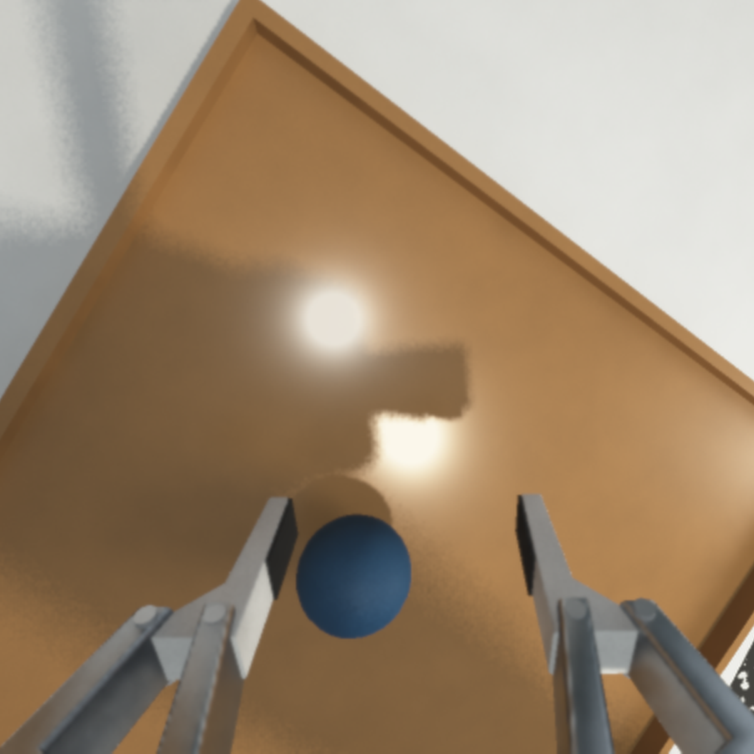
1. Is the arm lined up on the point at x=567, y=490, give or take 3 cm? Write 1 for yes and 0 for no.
0
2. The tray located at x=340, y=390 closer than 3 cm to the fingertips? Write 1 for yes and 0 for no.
0
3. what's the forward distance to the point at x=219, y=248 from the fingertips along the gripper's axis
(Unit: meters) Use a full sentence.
To be level with the point at x=219, y=248, the gripper must still advance 0.050 m.
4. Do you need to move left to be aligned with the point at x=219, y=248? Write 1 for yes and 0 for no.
1
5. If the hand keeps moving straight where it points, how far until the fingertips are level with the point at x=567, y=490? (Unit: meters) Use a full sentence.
Projected onto the approach axis, the distance from the fingertips to the point at x=567, y=490 comes to 0.054 m.
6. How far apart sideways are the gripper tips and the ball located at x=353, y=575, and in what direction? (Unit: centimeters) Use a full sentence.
Relative to the jaws, the side-to-side position of the ball located at x=353, y=575 is 1.7 cm left.
